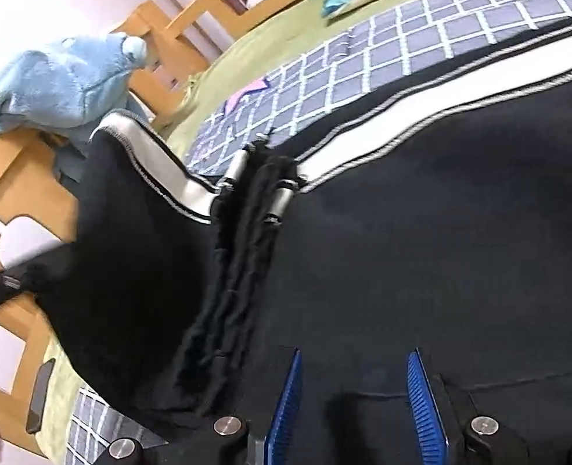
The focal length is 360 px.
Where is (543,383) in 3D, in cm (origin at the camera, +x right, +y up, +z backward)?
(8.3, -4.9, -8.8)

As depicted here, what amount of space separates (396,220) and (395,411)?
0.319 feet

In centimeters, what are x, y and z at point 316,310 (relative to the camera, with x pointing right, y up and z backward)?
(1.5, -3.8, -17.5)

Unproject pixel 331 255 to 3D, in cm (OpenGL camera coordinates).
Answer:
(2.5, -1.3, -19.4)

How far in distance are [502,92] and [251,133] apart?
31.2 centimetres

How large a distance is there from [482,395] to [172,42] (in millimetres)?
1328

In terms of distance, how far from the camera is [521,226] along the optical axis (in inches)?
5.13

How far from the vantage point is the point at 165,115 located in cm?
106.9

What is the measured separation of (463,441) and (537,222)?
107 mm

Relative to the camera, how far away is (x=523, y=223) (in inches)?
5.14

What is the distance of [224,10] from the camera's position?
99.3cm

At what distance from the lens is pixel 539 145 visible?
13.6 centimetres

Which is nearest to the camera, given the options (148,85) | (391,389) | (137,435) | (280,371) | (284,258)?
(280,371)

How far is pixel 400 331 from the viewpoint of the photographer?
138 mm

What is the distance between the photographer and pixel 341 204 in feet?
0.709

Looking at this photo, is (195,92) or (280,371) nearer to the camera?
(280,371)

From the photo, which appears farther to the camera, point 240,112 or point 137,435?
point 240,112

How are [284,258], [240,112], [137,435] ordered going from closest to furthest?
[284,258] < [137,435] < [240,112]

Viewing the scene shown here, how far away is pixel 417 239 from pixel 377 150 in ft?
0.273

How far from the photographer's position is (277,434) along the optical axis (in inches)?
2.93

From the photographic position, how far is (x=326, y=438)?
129mm

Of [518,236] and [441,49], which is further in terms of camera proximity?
[441,49]

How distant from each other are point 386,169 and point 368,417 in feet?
0.462
